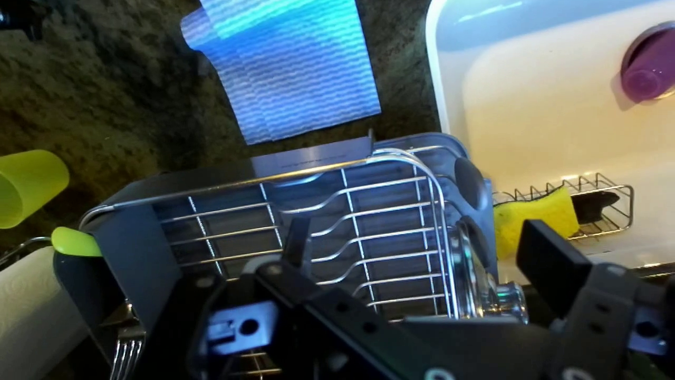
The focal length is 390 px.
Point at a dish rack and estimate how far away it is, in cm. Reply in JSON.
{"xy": [392, 198], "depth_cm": 41.9}
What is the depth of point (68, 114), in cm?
46.0
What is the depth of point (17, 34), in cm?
42.8
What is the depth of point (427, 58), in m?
0.40
